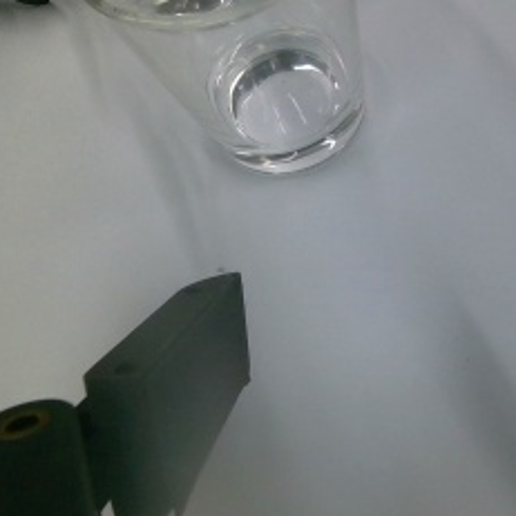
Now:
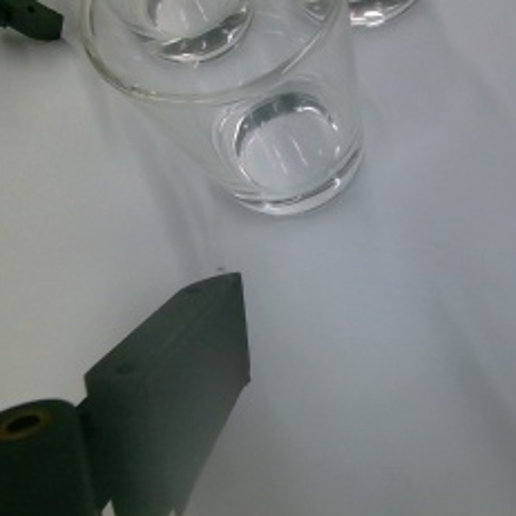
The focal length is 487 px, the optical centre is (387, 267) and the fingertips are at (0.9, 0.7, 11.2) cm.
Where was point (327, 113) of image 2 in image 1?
[327, 71]
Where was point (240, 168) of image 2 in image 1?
[237, 127]
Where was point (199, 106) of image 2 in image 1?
[190, 31]
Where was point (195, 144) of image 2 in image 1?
[186, 89]
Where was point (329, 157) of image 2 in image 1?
[328, 114]
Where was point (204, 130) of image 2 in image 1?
[198, 77]
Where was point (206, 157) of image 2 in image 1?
[199, 103]
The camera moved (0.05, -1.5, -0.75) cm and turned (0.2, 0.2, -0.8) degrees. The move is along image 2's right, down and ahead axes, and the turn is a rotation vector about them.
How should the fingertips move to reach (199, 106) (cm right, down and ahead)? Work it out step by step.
Match in image 1: (190, 31)
Lens distortion: small
Without the rotation = (190, 31) rotated by (-0.2, -0.2, 0.8) degrees = (192, 30)
Disparity in y = 30 - 106 = -76 px
Pixels from centre = 30 - 267 = -237 px
Depth = (focal length × move down - pixels from centre × move ahead) / disparity = (487 × (-1.5) - (-237) × (-0.75)) / (-76) = (-730.5 - 177.75) / (-76) = -908.25 / (-76) = 12.0 cm
Right of the camera = (x - centre x) × depth / focal length = (199 - 387) × 12.0 / 487 = -4.6 cm
Down from the camera = (y - centre y) × depth / focal length = (106 - 267) × 12.0 / 487 = -4.0 cm
From the fingertips = (right, down, depth) - fingertips = (-4.6, -4.0, 12.0) - (0.9, 0.7, 11.2) = (-5.5, -4.7, 0.8) cm
Between the fingers? no
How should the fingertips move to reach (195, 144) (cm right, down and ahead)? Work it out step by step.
Match in image 1: (186, 89)
Lens distortion: small
Without the rotation = (186, 89) rotated by (-0.2, -0.2, 0.8) degrees = (187, 88)
Disparity in y = 88 - 144 = -56 px
Pixels from centre = 88 - 267 = -179 px
Depth = (focal length × move down - pixels from centre × move ahead) / disparity = (487 × (-1.5) - (-179) × (-0.75)) / (-56) = (-730.5 - 134.25) / (-56) = -864.75 / (-56) = 15.4 cm
Right of the camera = (x - centre x) × depth / focal length = (195 - 387) × 15.4 / 487 = -6.1 cm
Down from the camera = (y - centre y) × depth / focal length = (144 - 267) × 15.4 / 487 = -3.9 cm
From the fingertips = (right, down, depth) - fingertips = (-6.1, -3.9, 15.4) - (0.9, 0.7, 11.2) = (-7.0, -4.6, 4.2) cm
Between the fingers? no
